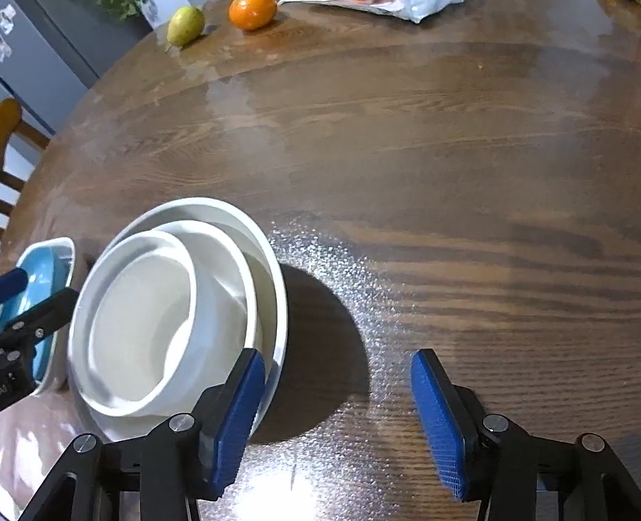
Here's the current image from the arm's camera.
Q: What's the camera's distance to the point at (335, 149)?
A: The distance from the camera to the point at (335, 149) is 9.2 in.
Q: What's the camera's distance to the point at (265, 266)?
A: The distance from the camera to the point at (265, 266) is 5.8 in.
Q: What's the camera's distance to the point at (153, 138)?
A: The distance from the camera to the point at (153, 138) is 12.7 in.
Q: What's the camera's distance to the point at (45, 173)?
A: The distance from the camera to the point at (45, 173) is 16.4 in.
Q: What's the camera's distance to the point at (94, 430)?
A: The distance from the camera to the point at (94, 430) is 5.4 in.
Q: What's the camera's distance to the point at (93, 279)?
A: The distance from the camera to the point at (93, 279) is 6.0 in.
